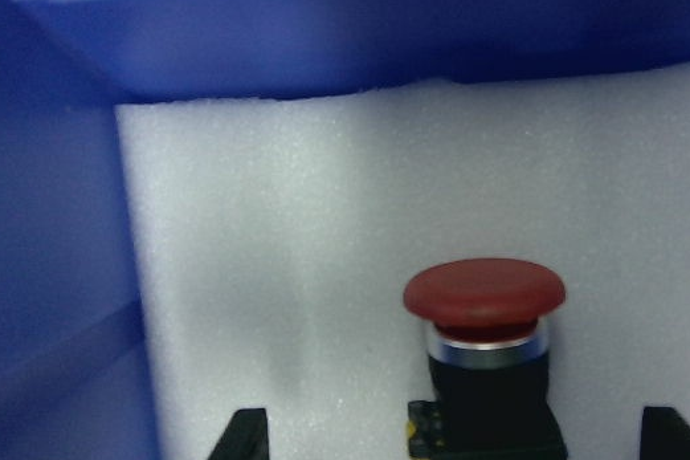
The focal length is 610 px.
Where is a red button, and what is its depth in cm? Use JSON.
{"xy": [466, 293], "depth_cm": 14.2}
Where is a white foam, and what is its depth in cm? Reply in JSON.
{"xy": [286, 218], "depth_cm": 17.5}
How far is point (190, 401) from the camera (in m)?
0.176
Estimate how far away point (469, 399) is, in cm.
14.4
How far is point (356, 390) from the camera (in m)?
0.176
